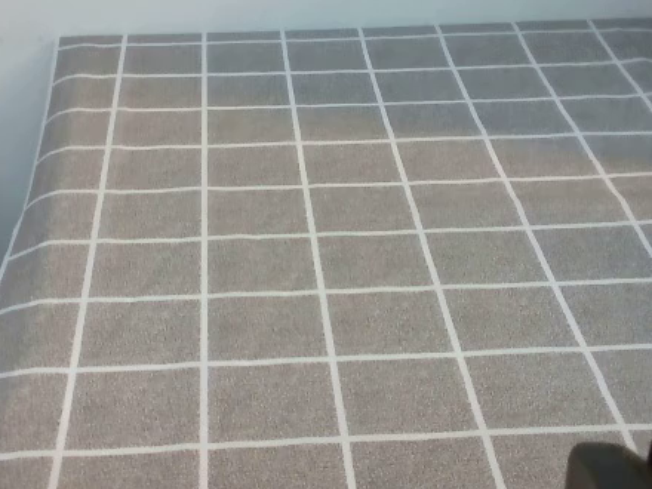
[request] Length of the straight line joining the surface at (151, 378) and the surface at (529, 225)?
[reply] Best guess: 197 mm.
[request] What's the straight distance from the surface at (231, 265) over to the surface at (409, 190)?
[reply] Estimated: 106 mm.
[request] Give me the range from the camera to the surface at (30, 310).
[reply] Roughly 376 mm from the viewpoint.
[request] How far is the surface at (529, 225) from where the picture was taken?
[reply] I'd estimate 436 mm.
[request] Compared with the surface at (431, 428), is the surface at (231, 265) farther from the camera? (Y/N)
[reply] Y.
